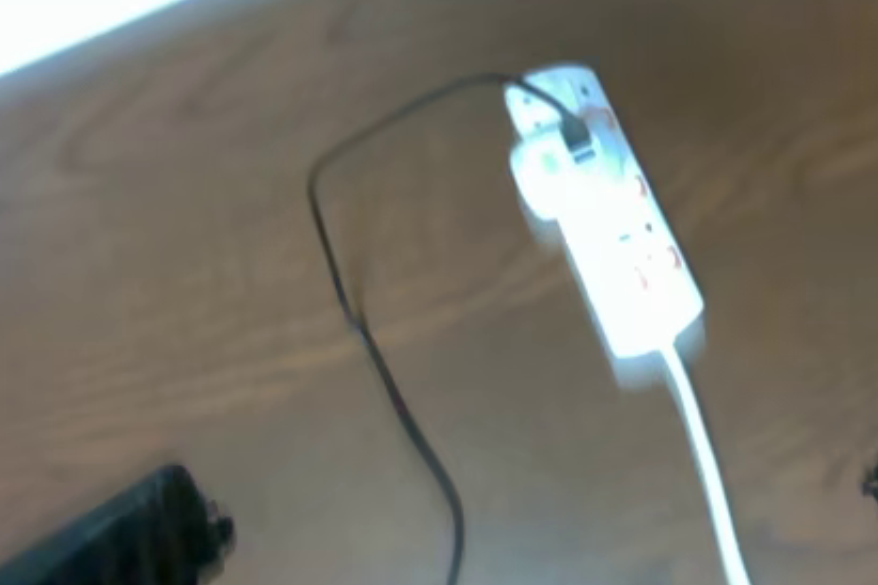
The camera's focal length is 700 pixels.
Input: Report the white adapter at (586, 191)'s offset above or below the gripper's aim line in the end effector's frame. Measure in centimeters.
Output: down 8.2
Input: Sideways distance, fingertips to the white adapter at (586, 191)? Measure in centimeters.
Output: right 3.7
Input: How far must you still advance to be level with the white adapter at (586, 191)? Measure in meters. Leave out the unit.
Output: 0.355
